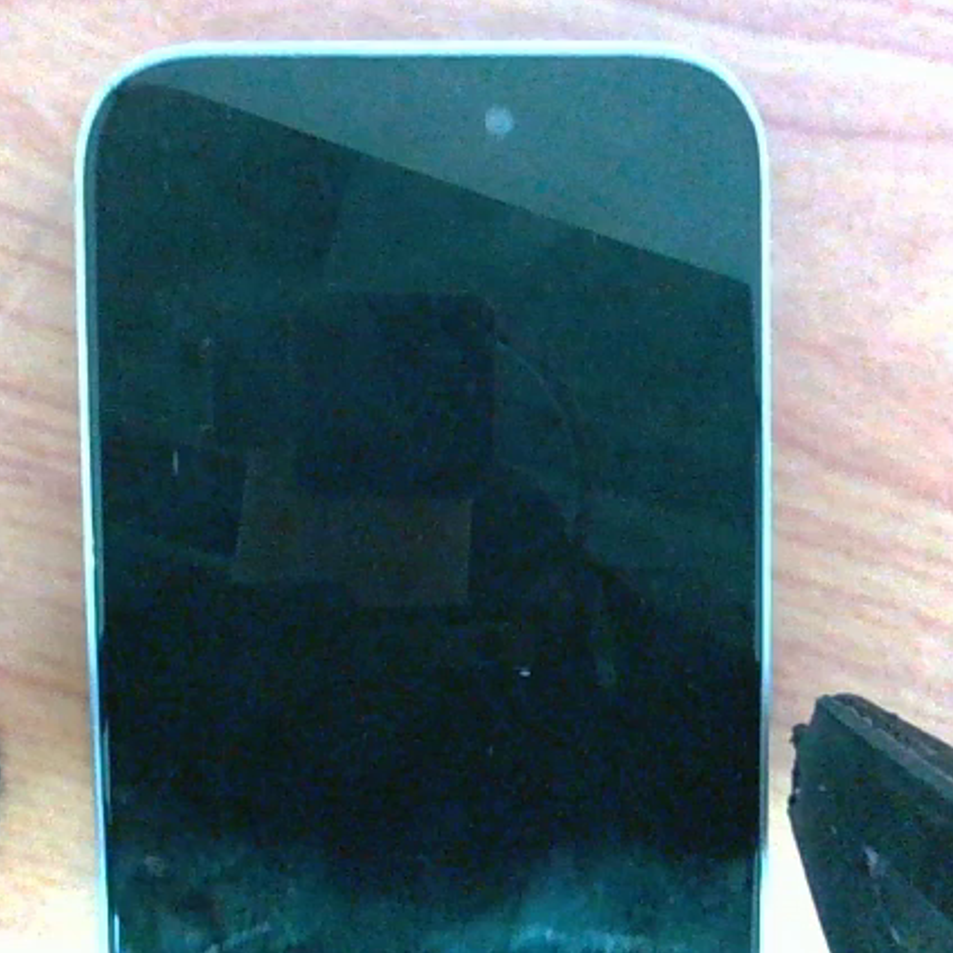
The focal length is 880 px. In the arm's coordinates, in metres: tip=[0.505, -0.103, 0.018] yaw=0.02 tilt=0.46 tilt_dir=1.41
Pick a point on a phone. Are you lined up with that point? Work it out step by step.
Phone: pixel (421, 518)
Where the gripper would land: (391, 751)
Gap right in the image ≈ 0.003 m
Gap up in the image ≈ 0.026 m
Image right, in the arm's axes = (cos(yaw), sin(yaw)) = (cos(0.02), sin(0.02)) = (1.000, 0.020)
Image up, in the arm's axes = (-sin(yaw), cos(yaw)) = (-0.020, 1.000)
Move = gap right · image right + gap up · image up = 0.003 · (1.000, 0.020) + 0.026 · (-0.020, 1.000) = (0.002, 0.026) m
Target = tip + move = (0.505, -0.103) + (0.002, 0.026) = (0.507, -0.077) m
Length of the move = √(0.002² + 0.026²) = 0.026 m
Lined up (within 0.02 m)? 0.026 ≥ 0.02, so no
